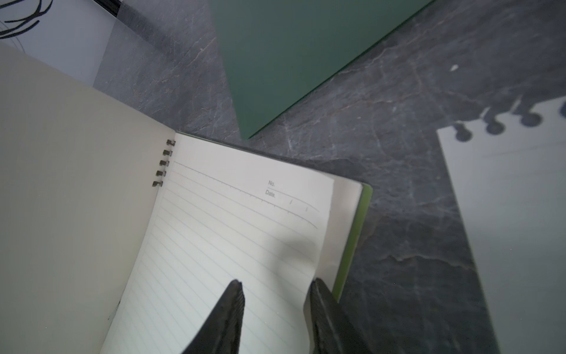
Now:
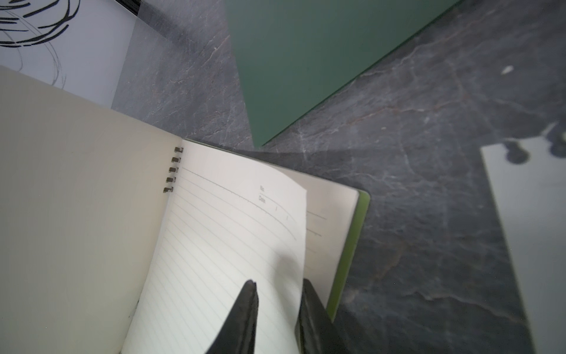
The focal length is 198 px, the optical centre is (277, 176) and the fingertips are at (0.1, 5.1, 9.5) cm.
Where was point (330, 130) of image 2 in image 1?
[312, 121]
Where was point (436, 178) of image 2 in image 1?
[403, 157]
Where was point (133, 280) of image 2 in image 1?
[116, 279]
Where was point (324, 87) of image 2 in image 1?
[306, 84]
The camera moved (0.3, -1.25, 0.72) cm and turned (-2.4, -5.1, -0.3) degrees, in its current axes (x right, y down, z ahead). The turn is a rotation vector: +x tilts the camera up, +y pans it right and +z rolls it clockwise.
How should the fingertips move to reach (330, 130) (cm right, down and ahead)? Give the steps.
In image 1: (312, 121)
Lens distortion: small
Corrected for the turn = (312, 121) rotated by (2.4, 5.1, 0.3) degrees = (331, 111)
Parallax in y = 111 - 130 = -19 px
Pixels from centre = 111 - 176 = -65 px
Depth = (focal length × move down - pixels from centre × move ahead) / parallax = (198 × (-1.25) - (-65) × 0.72) / (-19) = (-247.5 - (-46.8)) / (-19) = -200.7 / (-19) = 10.6 cm
Right of the camera ≈ 2.8 cm
Down from the camera ≈ -2.3 cm
Offset = (right, down, depth) - fingertips = (2.8, -2.3, 10.6) - (0.1, 5.1, 9.5) = (2.7, -7.4, 1.1) cm
Between the fingers? no
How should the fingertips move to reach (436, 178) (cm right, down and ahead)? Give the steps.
In image 1: (403, 157)
Lens distortion: small
Corrected for the turn = (403, 157) rotated by (2.4, 5.1, 0.3) degrees = (430, 148)
Parallax in y = 148 - 178 = -30 px
Pixels from centre = 148 - 176 = -28 px
Depth = (focal length × move down - pixels from centre × move ahead) / parallax = (198 × (-1.25) - (-28) × 0.72) / (-30) = (-247.5 - (-20.16)) / (-30) = -227.34 / (-30) = 7.6 cm
Right of the camera = (x - centre x) × depth / focal length = (436 - 277) × 7.6 / 198 = 6.1 cm
Down from the camera = (y - centre y) × depth / focal length = (178 - 176) × 7.6 / 198 = 0.1 cm
Offset = (right, down, depth) - fingertips = (6.1, 0.1, 7.6) - (0.1, 5.1, 9.5) = (6.0, -5.0, -1.9) cm
Between the fingers? no
